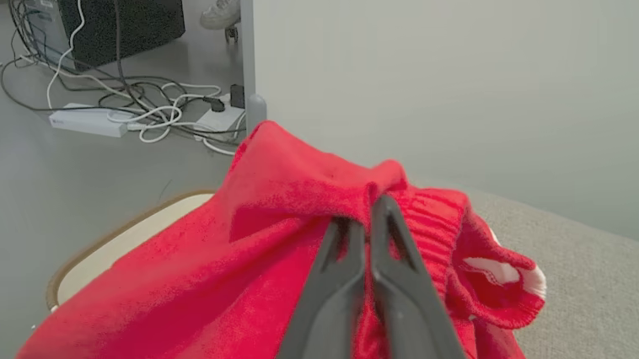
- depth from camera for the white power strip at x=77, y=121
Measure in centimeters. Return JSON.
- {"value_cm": 131.0}
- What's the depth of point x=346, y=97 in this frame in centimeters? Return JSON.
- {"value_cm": 74.1}
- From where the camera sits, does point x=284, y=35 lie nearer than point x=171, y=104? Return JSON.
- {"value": true}
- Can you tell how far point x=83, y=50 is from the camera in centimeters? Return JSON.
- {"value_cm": 137.8}
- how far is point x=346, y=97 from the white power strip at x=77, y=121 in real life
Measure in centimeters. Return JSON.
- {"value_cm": 94.7}
